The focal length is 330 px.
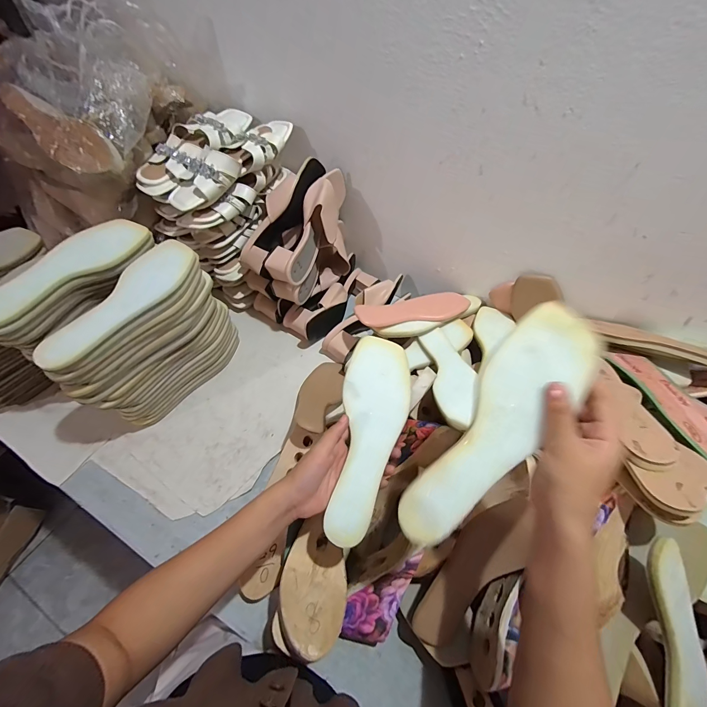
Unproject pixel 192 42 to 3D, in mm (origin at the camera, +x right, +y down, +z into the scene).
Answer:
(-292, -564, 594)

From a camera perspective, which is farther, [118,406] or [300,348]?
[300,348]

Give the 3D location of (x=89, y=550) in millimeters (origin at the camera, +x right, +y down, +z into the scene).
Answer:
(-913, 683, 1134)

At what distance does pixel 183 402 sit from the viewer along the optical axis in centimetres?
61.0

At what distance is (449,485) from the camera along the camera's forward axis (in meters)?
0.305

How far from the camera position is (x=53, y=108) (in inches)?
20.83

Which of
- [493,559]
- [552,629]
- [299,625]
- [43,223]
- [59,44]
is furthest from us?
[43,223]

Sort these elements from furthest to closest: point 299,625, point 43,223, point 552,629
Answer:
1. point 43,223
2. point 299,625
3. point 552,629

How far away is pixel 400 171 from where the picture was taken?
1.928ft

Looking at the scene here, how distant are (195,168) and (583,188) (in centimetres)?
59.5

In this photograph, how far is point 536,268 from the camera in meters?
0.581

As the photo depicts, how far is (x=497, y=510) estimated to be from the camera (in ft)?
1.305

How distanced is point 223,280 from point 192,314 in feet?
0.585

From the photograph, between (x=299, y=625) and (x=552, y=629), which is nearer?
(x=552, y=629)

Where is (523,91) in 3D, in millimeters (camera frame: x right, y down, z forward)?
(219, -337, 422)

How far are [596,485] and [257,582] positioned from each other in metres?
0.439

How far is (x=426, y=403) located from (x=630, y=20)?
516 millimetres

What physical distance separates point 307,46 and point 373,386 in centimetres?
55.3

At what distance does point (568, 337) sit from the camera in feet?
0.940

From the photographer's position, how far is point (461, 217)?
596 millimetres

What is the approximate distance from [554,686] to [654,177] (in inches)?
21.78

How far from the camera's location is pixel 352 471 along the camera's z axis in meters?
0.388
